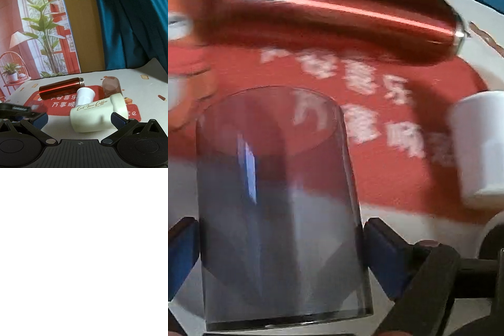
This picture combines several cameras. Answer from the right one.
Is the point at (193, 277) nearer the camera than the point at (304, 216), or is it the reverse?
the point at (304, 216)
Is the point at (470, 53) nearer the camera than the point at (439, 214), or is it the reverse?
the point at (439, 214)
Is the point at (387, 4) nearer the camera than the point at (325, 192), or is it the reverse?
the point at (325, 192)
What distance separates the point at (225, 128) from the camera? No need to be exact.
0.13 metres
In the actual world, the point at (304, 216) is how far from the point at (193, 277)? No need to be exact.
0.07 metres
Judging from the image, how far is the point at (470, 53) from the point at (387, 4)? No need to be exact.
0.18 metres
